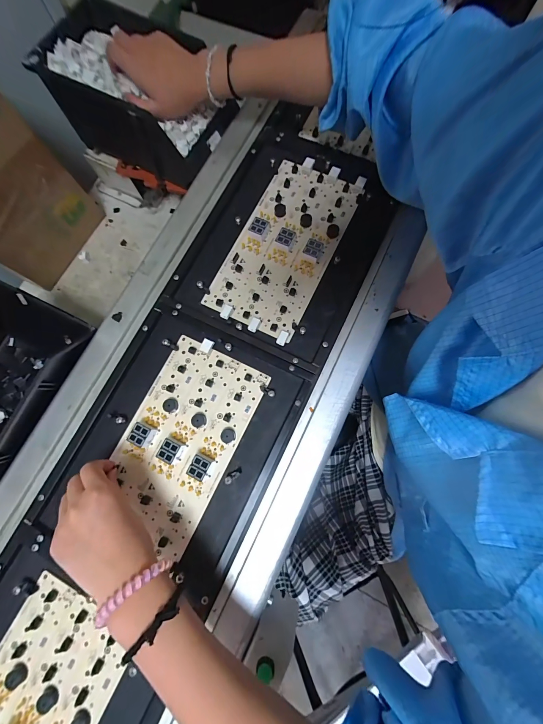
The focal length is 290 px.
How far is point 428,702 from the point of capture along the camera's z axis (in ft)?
0.69

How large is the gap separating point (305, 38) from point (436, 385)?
419 mm

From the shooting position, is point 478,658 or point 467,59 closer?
point 478,658

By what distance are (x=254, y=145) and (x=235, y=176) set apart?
5.9cm

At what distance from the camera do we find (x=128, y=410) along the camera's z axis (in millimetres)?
365

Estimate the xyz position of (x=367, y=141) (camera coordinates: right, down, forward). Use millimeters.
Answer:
(145, -333, 437)

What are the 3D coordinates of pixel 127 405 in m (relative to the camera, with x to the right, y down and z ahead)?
(-0.183, 0.055, 0.367)

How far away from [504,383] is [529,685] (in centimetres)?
18.6

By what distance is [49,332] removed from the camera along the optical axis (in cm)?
41.2

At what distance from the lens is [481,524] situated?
8.15 inches

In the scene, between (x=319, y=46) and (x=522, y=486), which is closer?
(x=522, y=486)

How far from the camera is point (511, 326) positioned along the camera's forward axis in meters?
0.21

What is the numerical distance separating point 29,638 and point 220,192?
59.3 centimetres

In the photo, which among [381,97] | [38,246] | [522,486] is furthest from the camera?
[38,246]

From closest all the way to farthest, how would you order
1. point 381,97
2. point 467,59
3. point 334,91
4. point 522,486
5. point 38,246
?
point 522,486
point 467,59
point 381,97
point 334,91
point 38,246

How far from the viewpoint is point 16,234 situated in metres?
0.44

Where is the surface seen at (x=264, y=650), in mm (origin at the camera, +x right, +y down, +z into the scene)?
(-7, 294, 294)

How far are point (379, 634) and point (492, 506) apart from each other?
1.08m

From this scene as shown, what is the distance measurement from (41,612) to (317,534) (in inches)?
16.01

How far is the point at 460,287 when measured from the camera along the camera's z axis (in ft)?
1.08

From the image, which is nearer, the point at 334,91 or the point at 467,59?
the point at 467,59

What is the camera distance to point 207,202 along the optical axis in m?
0.43

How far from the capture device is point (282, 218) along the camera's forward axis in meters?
0.41
